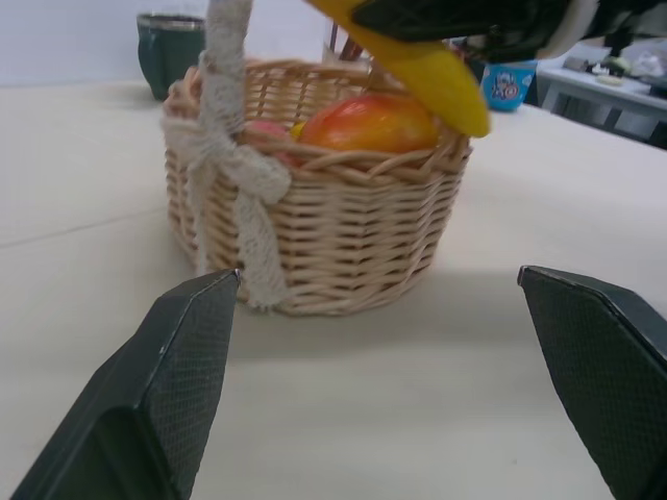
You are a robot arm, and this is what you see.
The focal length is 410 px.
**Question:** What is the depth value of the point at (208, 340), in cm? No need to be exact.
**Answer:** Roughly 8 cm

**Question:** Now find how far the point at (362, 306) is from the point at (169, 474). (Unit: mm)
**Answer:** Roughly 187 mm

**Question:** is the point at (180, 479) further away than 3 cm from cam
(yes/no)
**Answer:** Yes

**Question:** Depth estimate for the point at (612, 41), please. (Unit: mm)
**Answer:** Roughly 221 mm

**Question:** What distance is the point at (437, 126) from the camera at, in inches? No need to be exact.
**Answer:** Roughly 10 in

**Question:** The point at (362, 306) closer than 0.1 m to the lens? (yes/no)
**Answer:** No

